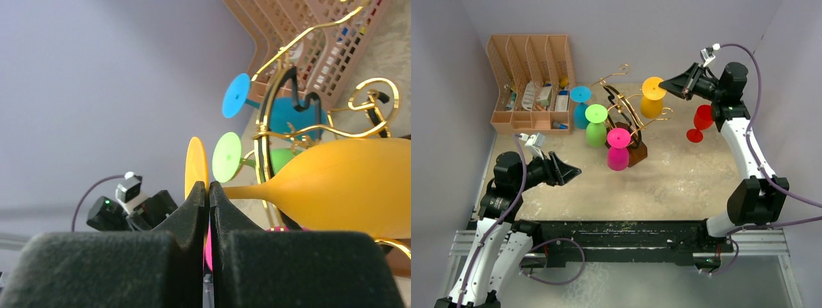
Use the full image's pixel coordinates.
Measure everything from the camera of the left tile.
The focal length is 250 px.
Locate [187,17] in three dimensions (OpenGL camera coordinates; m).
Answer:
(-0.067, 0.427, -0.760)

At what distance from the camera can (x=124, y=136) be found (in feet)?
2.713

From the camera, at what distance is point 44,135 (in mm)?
754

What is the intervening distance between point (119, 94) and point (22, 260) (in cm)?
81.5

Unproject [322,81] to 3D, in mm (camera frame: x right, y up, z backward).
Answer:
(243, 164, -538)

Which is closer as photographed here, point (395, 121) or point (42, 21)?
point (395, 121)

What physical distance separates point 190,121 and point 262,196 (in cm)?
72.6

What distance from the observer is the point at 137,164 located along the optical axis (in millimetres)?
872

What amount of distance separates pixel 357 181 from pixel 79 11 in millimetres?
798

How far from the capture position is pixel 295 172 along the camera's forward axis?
17.2cm

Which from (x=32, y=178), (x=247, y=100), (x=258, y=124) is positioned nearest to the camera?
(x=258, y=124)

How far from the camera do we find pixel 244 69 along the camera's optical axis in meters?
0.867

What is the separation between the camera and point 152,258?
3.2cm

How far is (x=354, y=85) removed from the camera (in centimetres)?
53.4

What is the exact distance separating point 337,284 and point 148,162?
882 millimetres

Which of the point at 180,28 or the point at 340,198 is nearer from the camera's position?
the point at 340,198

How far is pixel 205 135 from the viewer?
91.0 centimetres
